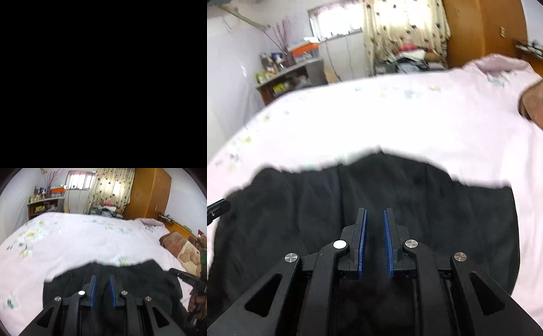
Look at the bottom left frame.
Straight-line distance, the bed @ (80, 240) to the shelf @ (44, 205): 145.9cm.
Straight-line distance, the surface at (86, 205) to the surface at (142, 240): 137.6cm.
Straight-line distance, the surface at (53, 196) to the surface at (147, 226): 177.3cm.
